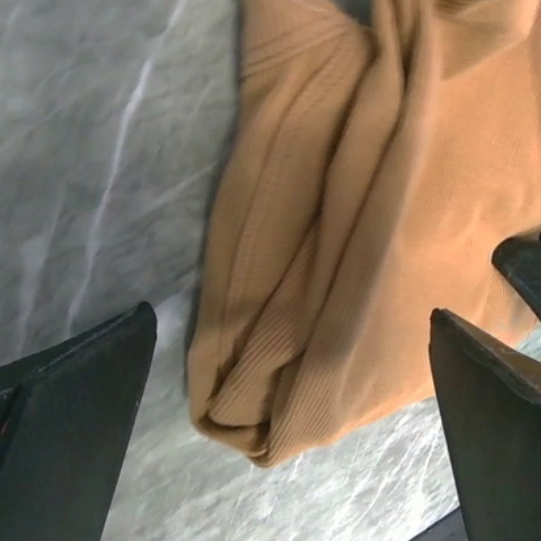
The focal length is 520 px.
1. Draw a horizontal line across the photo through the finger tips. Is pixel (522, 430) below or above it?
Below.
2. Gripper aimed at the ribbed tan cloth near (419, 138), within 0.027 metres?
No
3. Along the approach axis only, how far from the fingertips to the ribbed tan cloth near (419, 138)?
Approx. 0.033 metres.
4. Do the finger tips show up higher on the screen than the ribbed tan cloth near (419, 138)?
No.
